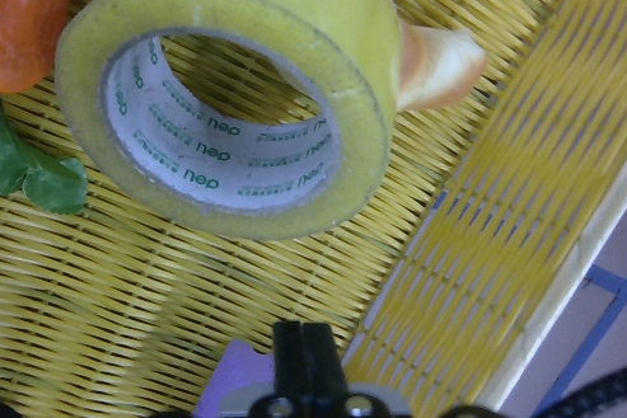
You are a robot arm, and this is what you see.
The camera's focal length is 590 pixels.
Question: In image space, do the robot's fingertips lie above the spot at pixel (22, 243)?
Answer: No.

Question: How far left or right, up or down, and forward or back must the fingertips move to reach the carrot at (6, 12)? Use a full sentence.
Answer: The arm brings its fingertips to the carrot at (6, 12) by translating the gripper 9.9 centimeters left, 9.9 centimeters up and 5.7 centimeters forward.

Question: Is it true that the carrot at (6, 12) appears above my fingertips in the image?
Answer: Yes.

